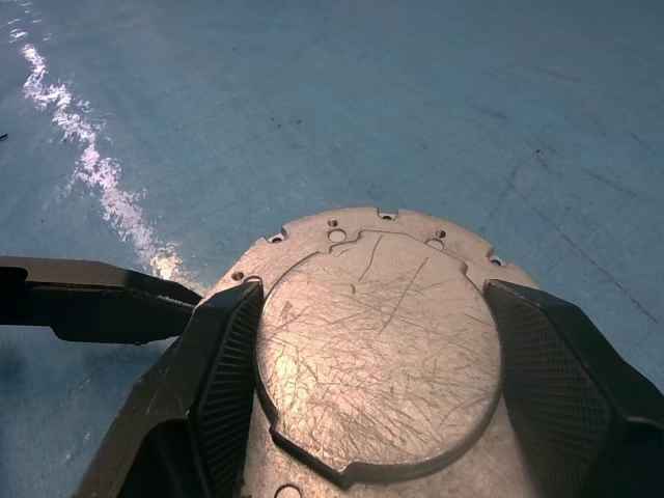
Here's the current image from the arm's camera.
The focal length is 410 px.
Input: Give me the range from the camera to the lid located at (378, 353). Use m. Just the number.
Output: 0.090
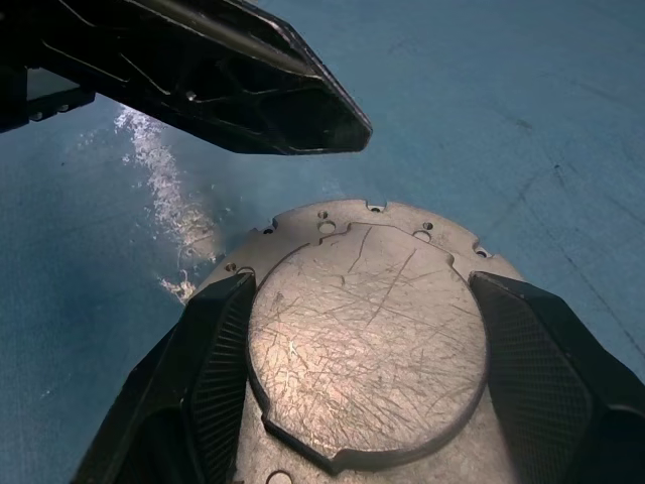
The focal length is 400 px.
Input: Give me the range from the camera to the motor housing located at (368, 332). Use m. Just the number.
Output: 0.090
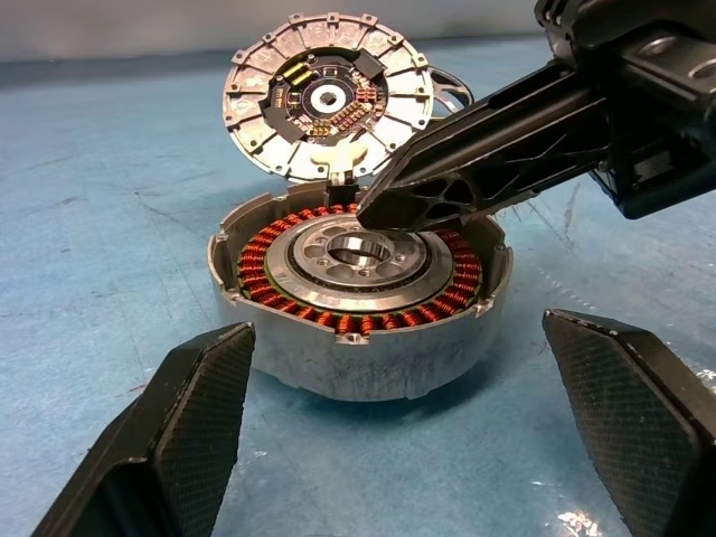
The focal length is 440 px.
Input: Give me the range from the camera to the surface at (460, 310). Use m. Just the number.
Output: 0.125
